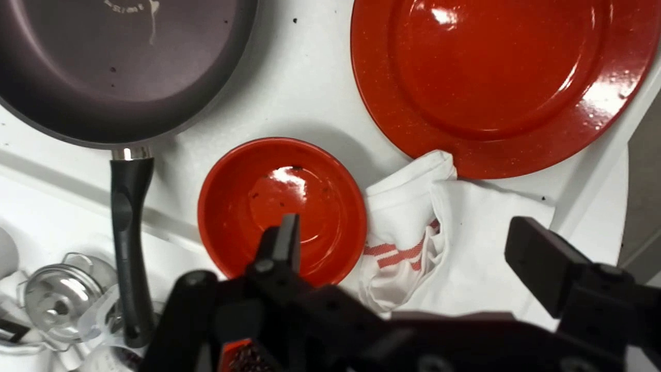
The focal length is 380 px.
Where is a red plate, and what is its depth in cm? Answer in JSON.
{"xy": [499, 80], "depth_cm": 35.7}
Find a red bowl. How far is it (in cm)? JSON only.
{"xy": [276, 177], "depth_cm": 40.3}
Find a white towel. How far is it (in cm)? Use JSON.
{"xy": [435, 269], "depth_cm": 34.4}
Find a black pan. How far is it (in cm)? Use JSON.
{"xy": [117, 65], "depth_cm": 39.5}
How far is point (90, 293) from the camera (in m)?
0.42
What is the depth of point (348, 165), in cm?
39.7
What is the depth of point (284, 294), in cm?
10.2
